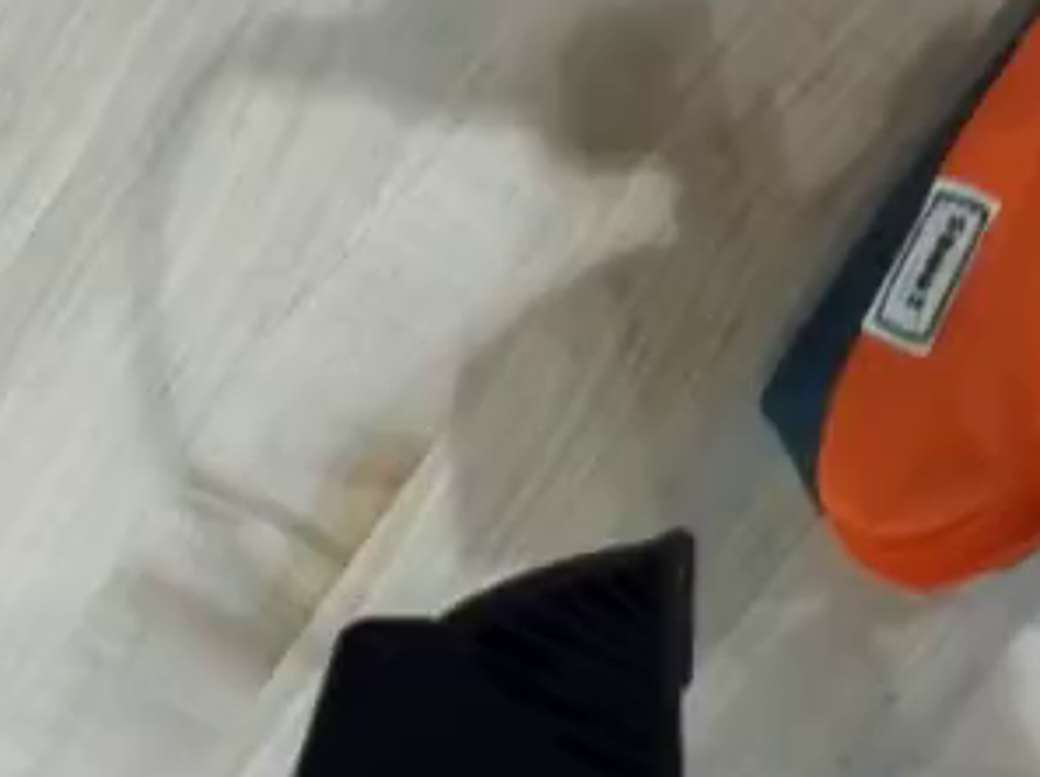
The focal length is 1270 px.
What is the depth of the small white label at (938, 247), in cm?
27.1
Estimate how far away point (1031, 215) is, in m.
0.260
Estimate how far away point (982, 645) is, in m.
0.345
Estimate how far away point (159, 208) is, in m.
0.307
